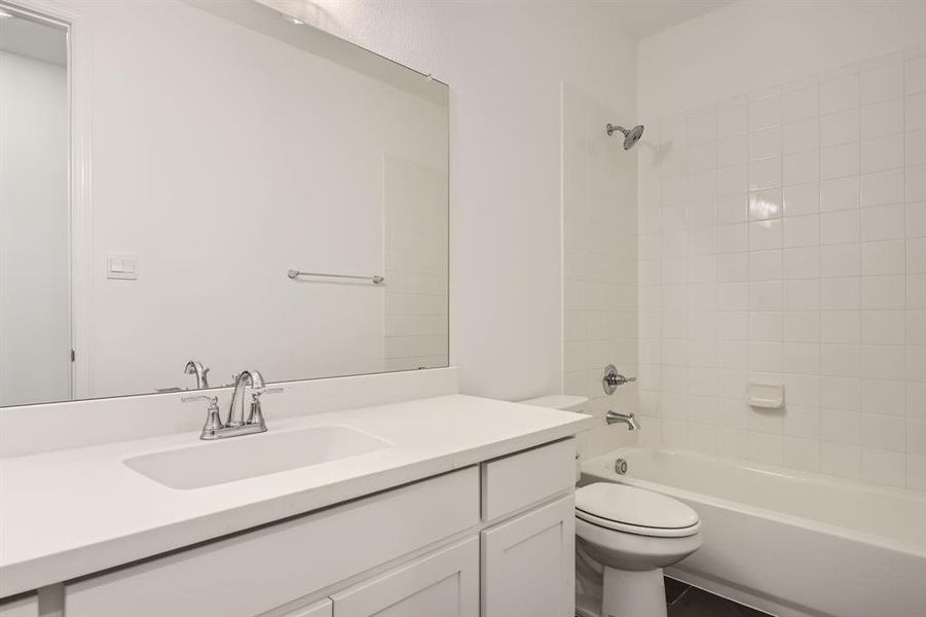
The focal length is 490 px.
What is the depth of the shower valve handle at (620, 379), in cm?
240.6
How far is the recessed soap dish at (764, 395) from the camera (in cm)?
223.2
